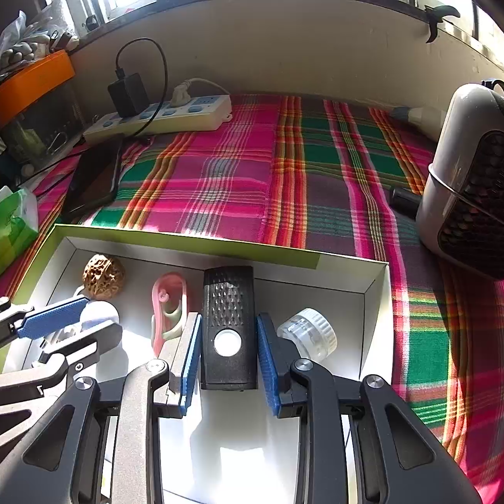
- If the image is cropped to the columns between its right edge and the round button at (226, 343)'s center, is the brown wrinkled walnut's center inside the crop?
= no
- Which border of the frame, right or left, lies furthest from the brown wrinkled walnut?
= right
